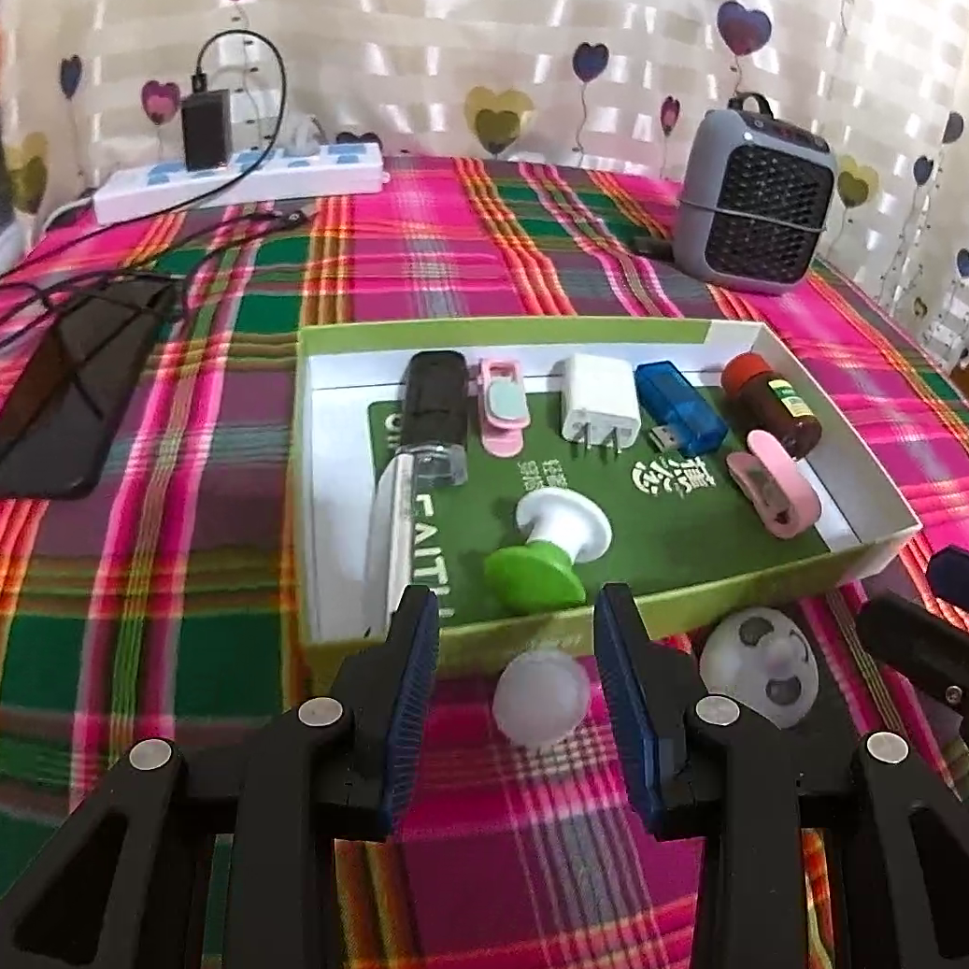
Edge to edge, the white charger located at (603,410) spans 3.3 cm.
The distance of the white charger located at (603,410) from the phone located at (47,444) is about 24.7 cm.
